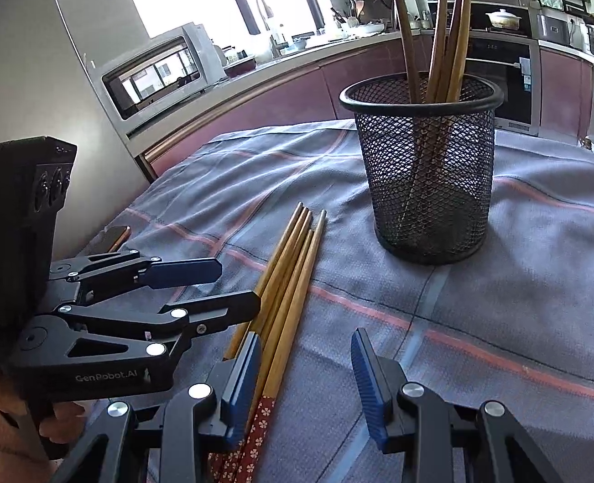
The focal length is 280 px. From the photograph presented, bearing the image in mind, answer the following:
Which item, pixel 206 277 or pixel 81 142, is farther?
pixel 81 142

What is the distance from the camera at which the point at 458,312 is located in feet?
0.412

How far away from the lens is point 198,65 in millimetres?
717

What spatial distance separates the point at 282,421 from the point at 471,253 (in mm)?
146

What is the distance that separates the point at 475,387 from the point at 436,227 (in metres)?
0.086

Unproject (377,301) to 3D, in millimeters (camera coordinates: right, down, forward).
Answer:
(45, 33, 149)

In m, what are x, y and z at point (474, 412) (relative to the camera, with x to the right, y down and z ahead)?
(0.057, 0.053, 0.063)

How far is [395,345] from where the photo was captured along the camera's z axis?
127 millimetres

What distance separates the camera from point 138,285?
171 mm

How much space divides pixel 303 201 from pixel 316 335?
0.132 metres

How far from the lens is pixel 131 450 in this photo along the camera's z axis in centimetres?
4.9

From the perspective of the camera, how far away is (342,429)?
4.12 inches

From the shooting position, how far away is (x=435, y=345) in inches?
4.67

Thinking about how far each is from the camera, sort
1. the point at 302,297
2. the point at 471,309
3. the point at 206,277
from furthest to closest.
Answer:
the point at 206,277 > the point at 302,297 > the point at 471,309

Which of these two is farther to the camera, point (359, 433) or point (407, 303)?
point (407, 303)

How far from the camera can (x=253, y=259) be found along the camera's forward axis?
0.211 m

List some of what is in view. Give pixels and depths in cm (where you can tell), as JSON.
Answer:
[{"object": "black mesh cup", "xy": [431, 182]}, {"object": "dark phone-like slab", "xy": [114, 235], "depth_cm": 33.4}, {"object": "microwave", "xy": [157, 73], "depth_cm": 66.3}]

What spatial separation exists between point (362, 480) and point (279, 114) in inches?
35.82
